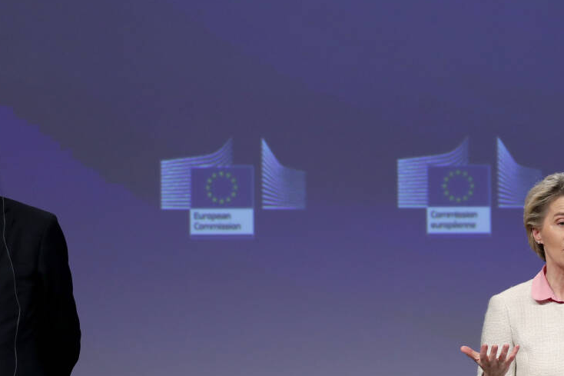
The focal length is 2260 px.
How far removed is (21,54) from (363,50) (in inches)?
61.4

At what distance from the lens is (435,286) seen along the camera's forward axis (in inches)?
406

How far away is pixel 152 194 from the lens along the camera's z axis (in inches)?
403

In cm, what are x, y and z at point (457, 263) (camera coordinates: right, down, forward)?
(80, 34, 1033)

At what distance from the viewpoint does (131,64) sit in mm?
10303

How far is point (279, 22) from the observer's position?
1038 centimetres

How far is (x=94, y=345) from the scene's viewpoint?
10176 millimetres

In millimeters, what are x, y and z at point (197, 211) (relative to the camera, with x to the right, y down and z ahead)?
(-380, 107, 10225)

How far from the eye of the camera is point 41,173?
1022 centimetres

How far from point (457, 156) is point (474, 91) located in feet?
1.05

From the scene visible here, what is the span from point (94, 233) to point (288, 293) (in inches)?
36.2

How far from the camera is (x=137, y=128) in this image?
1027 centimetres

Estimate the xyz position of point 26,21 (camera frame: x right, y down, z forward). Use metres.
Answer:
(-1.15, -0.75, 10.24)

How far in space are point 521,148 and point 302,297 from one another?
1220 millimetres

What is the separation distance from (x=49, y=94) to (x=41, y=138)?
198 mm

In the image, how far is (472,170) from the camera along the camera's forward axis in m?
10.3

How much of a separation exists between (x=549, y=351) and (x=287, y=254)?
4361 mm

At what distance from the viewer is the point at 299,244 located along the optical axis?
1030 cm
